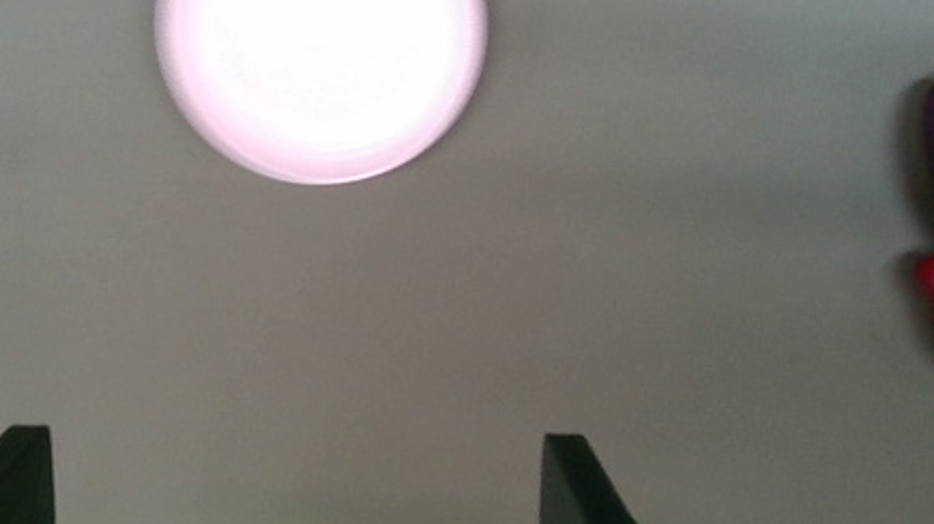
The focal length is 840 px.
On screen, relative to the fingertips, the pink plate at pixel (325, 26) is higher.
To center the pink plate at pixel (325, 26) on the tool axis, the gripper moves 7 millimeters to the left and 119 millimeters up.
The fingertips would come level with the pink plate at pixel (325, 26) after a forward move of 388 millimeters.
